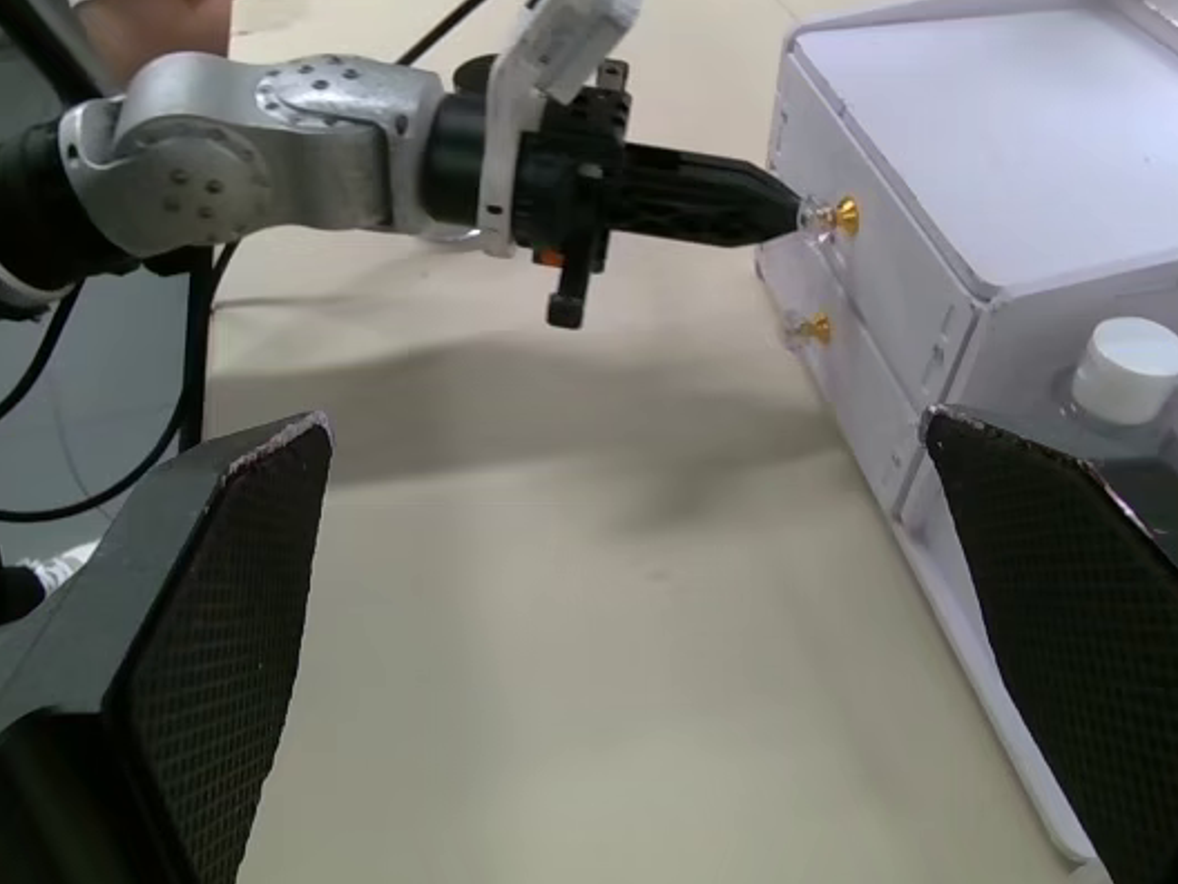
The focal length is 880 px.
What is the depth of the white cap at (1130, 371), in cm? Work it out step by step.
Actual size ≈ 3.0 cm
Endpoints: (1106, 420), (1154, 324)
Apparent size = √((1154 − 1106)² + (420 − 324)²) = 107 px
Depth = focal length × actual size / apparent size = 880 × 3.0 / 107 = 24.7 cm
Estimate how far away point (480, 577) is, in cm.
32.2
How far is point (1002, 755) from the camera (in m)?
0.27
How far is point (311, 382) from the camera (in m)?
0.39
